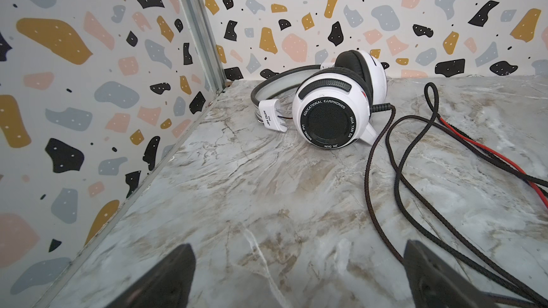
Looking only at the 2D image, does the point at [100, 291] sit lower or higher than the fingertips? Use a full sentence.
The point at [100, 291] is lower in the 2D image.
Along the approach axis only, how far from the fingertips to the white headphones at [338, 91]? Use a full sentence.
For the fingertips to be even with the white headphones at [338, 91], the arm must advance 0.17 meters.
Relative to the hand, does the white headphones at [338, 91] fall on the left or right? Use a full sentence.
Relative to the end effector, the white headphones at [338, 91] falls on the right.
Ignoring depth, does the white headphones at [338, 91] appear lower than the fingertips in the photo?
No.
